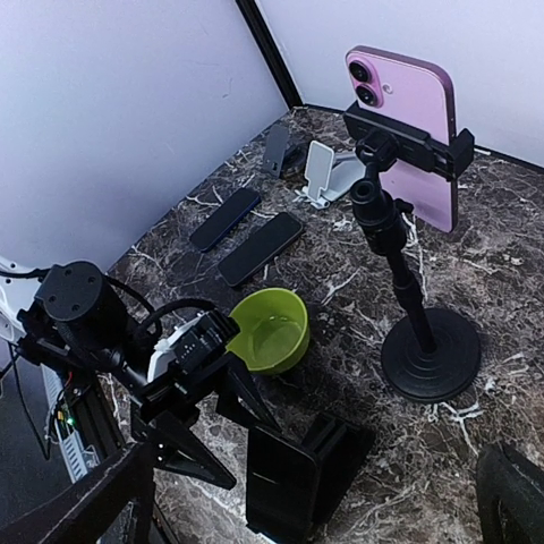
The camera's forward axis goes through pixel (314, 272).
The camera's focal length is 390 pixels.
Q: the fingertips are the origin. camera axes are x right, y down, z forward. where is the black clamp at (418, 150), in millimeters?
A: (62, -125, 125)
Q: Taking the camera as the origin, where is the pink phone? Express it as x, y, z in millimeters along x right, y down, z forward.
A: (53, -102, 196)
